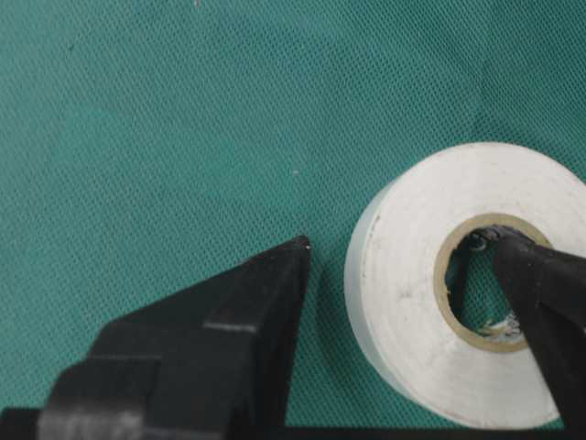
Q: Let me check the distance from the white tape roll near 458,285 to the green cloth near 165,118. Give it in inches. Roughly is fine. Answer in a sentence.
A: Measured in 3D, the distance from the white tape roll near 458,285 to the green cloth near 165,118 is 4 inches.
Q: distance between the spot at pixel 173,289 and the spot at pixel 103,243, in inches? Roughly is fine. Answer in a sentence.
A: A string stretched from the spot at pixel 173,289 to the spot at pixel 103,243 would measure 1 inch.
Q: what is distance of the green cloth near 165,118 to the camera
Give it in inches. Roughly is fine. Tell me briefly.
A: The green cloth near 165,118 sits 6 inches from the camera.
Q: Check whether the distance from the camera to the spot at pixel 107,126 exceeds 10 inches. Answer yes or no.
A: No
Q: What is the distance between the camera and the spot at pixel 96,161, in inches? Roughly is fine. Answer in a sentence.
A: By my estimate, the spot at pixel 96,161 is 6 inches from the camera.
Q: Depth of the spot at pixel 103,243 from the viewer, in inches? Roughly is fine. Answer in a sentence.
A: From where the picture was taken, the spot at pixel 103,243 is about 6 inches away.
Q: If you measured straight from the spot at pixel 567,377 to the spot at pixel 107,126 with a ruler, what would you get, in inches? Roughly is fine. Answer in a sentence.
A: As the crow flies, the spot at pixel 567,377 to the spot at pixel 107,126 is 5 inches.
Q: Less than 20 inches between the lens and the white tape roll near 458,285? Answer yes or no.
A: Yes
